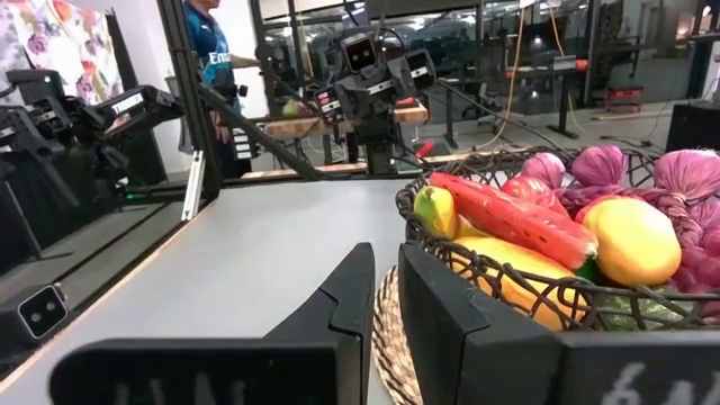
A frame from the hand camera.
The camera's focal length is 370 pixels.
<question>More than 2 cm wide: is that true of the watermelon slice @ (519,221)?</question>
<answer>Yes</answer>
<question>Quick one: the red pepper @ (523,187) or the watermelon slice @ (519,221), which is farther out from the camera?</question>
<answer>red pepper</answer>
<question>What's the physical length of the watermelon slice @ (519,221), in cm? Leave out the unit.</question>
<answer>13.2</answer>
